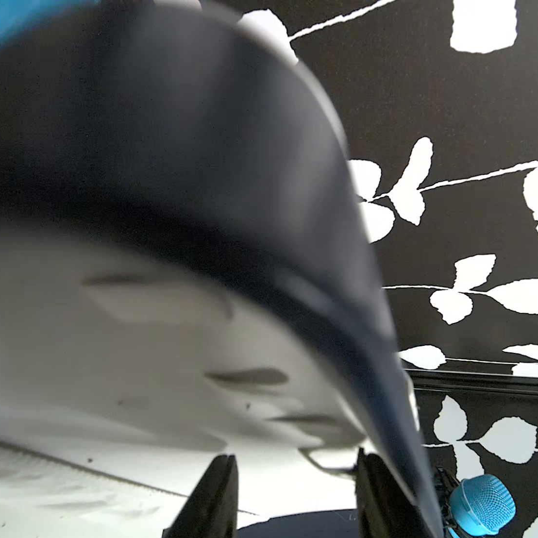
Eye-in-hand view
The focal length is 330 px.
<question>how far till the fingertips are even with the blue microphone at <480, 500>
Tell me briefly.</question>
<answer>Roughly 13.9 cm.</answer>
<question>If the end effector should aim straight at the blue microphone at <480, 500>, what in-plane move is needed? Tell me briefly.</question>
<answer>18.8 cm to the right and 24.7 cm down, then it's aligned.</answer>
